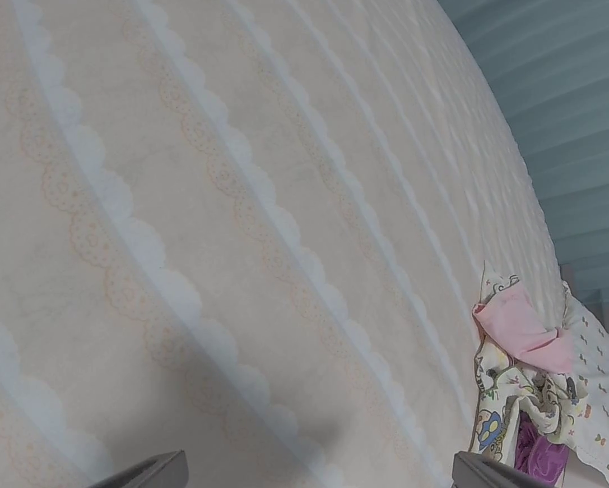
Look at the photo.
The range offset of point column 210, row 132 beyond point column 192, row 275 is 3 cm.
Depth-wise, of point column 511, row 322 and point column 467, row 413, the nearer is point column 467, row 413.
Of point column 365, row 442 and point column 391, row 165, the one farther from the camera is point column 391, row 165.
